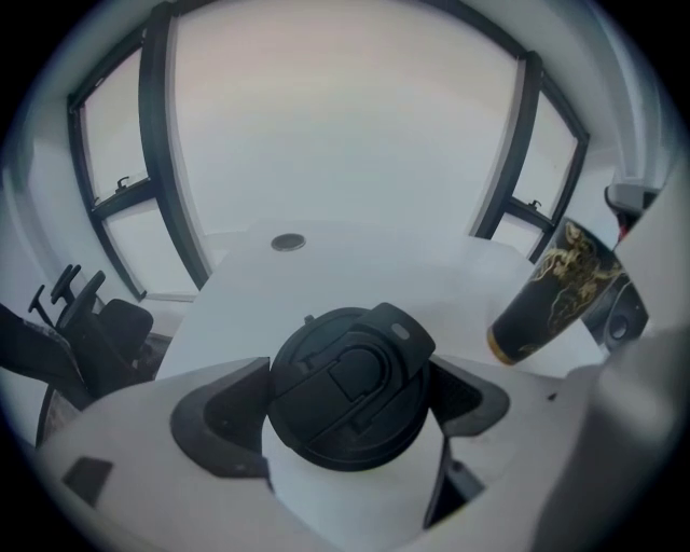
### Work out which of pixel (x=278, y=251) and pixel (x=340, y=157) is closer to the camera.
pixel (x=278, y=251)

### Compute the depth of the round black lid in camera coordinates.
3.2 inches

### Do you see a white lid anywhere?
no

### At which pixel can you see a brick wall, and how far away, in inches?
I can't answer that: there isn't a brick wall in the photo.

